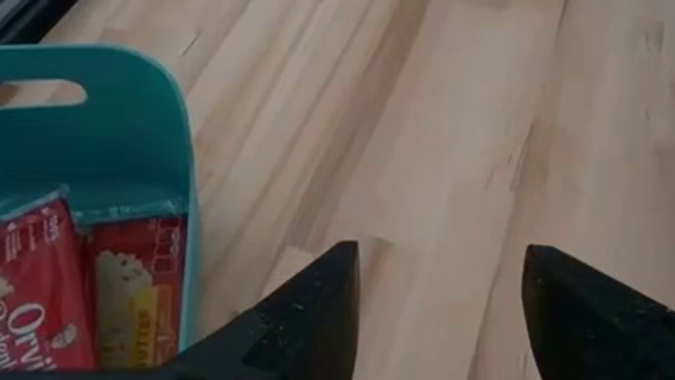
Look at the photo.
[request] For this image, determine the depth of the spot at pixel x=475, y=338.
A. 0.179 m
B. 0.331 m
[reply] B.
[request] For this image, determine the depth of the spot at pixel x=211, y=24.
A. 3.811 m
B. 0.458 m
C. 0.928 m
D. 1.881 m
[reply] B.
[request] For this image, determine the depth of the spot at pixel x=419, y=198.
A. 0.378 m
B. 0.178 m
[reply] A.
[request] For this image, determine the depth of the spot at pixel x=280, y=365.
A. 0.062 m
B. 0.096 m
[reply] A.
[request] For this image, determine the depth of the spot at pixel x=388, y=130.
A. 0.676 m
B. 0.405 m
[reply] B.
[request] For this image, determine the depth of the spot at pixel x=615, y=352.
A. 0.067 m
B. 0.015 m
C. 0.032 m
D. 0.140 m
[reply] A.
